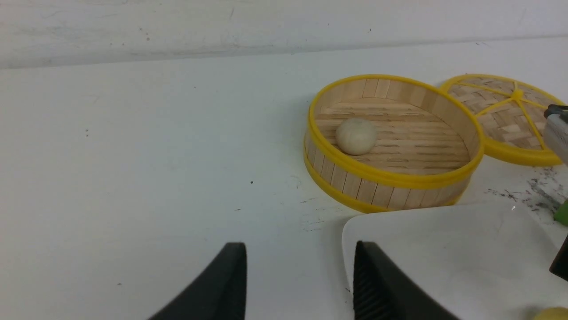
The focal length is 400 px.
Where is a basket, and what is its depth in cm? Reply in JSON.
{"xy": [382, 190], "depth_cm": 45.6}
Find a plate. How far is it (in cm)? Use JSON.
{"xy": [443, 240], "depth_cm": 45.6}
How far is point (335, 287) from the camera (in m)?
0.411
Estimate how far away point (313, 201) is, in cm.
49.6
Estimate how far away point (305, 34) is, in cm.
76.0
